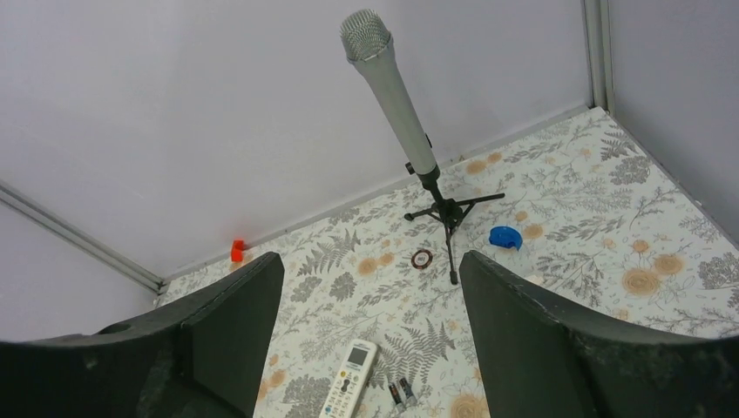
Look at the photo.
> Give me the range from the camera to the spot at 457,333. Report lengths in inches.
21.7 in
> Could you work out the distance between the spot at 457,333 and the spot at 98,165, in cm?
79.0 cm
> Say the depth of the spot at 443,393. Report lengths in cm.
50.7 cm
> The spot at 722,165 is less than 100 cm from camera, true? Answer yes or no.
yes
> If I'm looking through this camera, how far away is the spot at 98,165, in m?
0.785 m
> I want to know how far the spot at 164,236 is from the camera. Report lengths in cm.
95.0 cm
